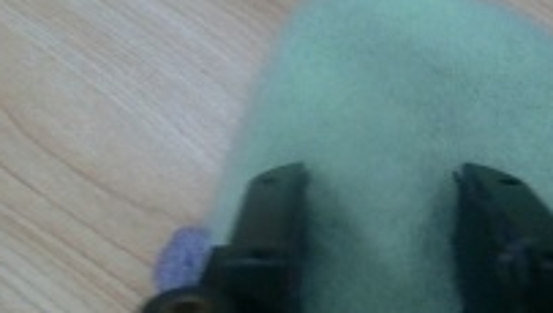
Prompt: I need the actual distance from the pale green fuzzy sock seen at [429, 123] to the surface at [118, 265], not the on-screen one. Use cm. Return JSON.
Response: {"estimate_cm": 6.6}

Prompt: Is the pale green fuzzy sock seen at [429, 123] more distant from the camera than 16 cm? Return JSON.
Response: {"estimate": false}

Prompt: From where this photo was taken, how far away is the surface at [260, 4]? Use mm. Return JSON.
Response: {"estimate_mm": 143}

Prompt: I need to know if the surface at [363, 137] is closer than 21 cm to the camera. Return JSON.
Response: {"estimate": true}

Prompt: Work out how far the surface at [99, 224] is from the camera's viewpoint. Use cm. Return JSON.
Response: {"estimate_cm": 12.1}

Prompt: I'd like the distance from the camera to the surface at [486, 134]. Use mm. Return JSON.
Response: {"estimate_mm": 90}

